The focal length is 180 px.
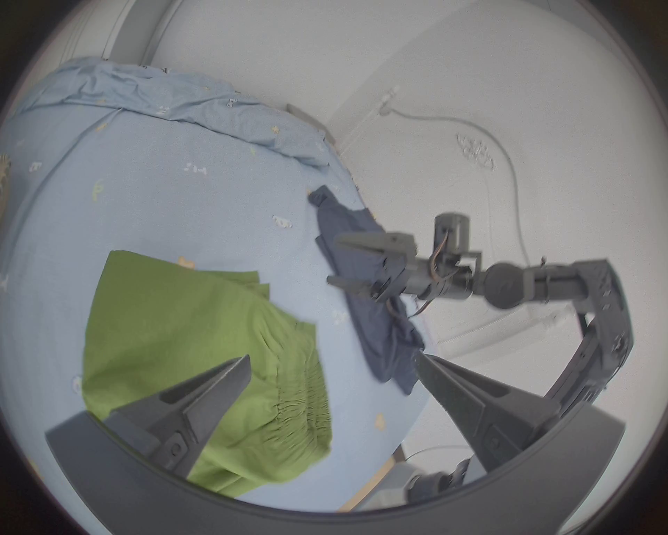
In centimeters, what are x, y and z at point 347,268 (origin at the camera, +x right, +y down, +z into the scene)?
(3.4, 0.1, 45.7)

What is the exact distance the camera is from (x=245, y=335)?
21.2cm

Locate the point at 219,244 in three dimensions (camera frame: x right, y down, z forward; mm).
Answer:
(-192, -40, 270)

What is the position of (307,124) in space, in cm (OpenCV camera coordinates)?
(-13.1, -69.4, 72.9)

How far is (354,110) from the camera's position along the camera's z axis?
3.611ft

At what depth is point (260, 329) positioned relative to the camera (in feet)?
0.768

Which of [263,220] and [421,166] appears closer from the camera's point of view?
[263,220]

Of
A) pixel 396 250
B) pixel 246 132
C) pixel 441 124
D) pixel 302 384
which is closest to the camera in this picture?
pixel 396 250

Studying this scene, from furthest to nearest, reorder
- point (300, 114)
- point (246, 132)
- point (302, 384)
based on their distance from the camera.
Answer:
point (300, 114) > point (246, 132) > point (302, 384)

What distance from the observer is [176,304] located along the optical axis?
0.164m

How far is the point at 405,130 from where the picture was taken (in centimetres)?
76.3

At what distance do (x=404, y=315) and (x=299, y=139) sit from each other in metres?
0.718

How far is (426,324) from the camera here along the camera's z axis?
2.132 ft

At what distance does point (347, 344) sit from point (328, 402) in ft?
0.395

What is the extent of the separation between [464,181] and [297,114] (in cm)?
119.1

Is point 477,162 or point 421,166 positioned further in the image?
point 421,166

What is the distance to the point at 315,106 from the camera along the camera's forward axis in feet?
3.953

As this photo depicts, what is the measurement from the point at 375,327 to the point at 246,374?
0.369m

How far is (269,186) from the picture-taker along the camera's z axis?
0.435m

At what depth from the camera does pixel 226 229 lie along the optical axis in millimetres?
292

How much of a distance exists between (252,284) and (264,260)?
7.4 cm

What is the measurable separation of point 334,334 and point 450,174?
765mm

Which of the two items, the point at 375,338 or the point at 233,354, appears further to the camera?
the point at 375,338
